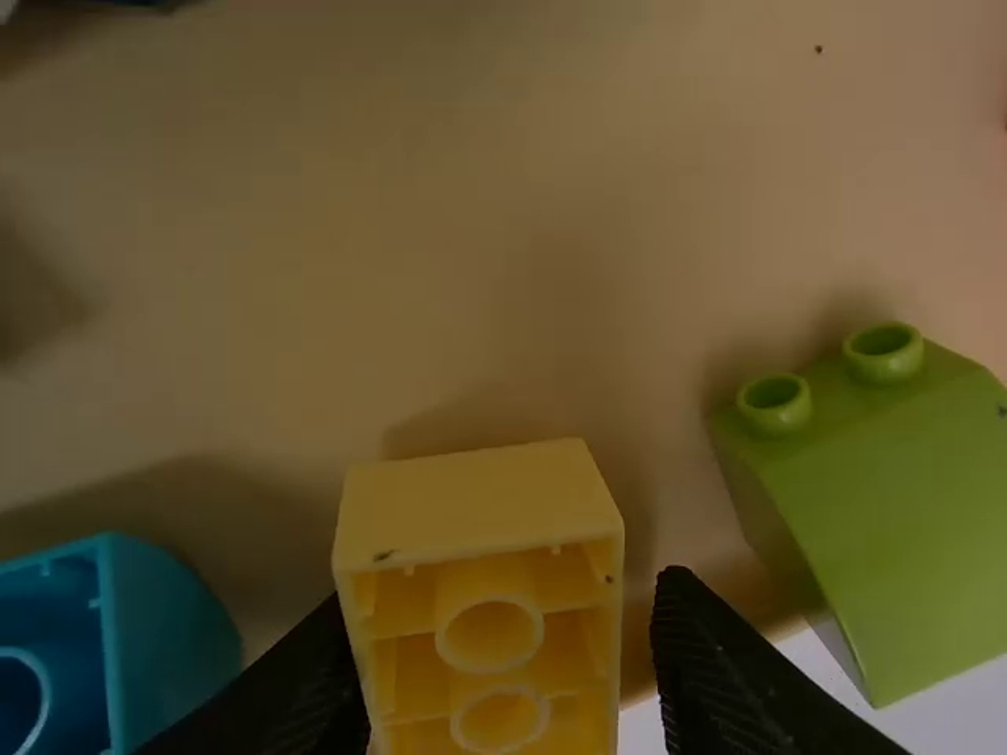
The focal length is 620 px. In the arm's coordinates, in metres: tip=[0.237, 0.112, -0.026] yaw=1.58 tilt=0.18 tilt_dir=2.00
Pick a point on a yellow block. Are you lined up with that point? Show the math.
Yellow block: pixel (480, 502)
Going straight down, the gripper lands at: (520, 606)
Offset right in the image ~ -0.007 m
Offset up in the image ~ 0.027 m
Image right, in the arm's axes = (cos(yaw), sin(yaw)) = (cos(1.58), sin(1.58)) = (-0.009, 1.000)
Image up, in the arm's axes = (-sin(yaw), cos(yaw)) = (-1.000, -0.009)
Move = offset right * image right + offset up * image up = -0.007 * (-0.009, 1.000) + 0.027 * (-1.000, -0.009) = (-0.027, -0.007) m
Goal = tip + move = (0.237, 0.112) + (-0.027, -0.007) = (0.210, 0.105) m
Distance to move = sqrt((-0.027)**2 + (-0.007)**2) = 0.028 m
Lined up (within 0.02 m)? 0.028 >= 0.02, so no
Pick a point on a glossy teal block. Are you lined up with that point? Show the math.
Glossy teal block: pixel (175, 644)
Going straight down, the gripper lands at: (520, 606)
Offset right in the image ~ -0.044 m
Offset up in the image ~ 0.011 m (measured in the arm's xy plane; from this camera angle, the point appears below the landing spot)
Image right, in the arm's axes = (cos(yaw), sin(yaw)) = (cos(1.58), sin(1.58)) = (-0.009, 1.000)
Image up, in the arm's axes = (-sin(yaw), cos(yaw)) = (-1.000, -0.009)
Move = offset right * image right + offset up * image up = -0.044 * (-0.009, 1.000) + 0.011 * (-1.000, -0.009) = (-0.011, -0.044) m
Goal = tip + move = (0.237, 0.112) + (-0.011, -0.044) = (0.226, 0.068) m
Distance to move = sqrt((-0.011)**2 + (-0.044)**2) = 0.045 m
Lined up (within 0.02 m)? 0.045 >= 0.02, so no
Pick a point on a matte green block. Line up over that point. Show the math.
Matte green block: pixel (927, 502)
Going straight down, the gripper lands at: (520, 606)
Offset right in the image ~ 0.045 m
Offset up in the image ~ 0.028 m
Image right, in the arm's axes = (cos(yaw), sin(yaw)) = (cos(1.58), sin(1.58)) = (-0.009, 1.000)
Image up, in the arm's axes = (-sin(yaw), cos(yaw)) = (-1.000, -0.009)
Move = offset right * image right + offset up * image up = 0.045 * (-0.009, 1.000) + 0.028 * (-1.000, -0.009) = (-0.028, 0.045) m
Goal = tip + move = (0.237, 0.112) + (-0.028, 0.045) = (0.209, 0.157) m
Distance to move = sqrt((-0.028)**2 + 0.045**2) = 0.053 m
Lined up before the move (within 0.02 m)? 0.053 >= 0.02, so no
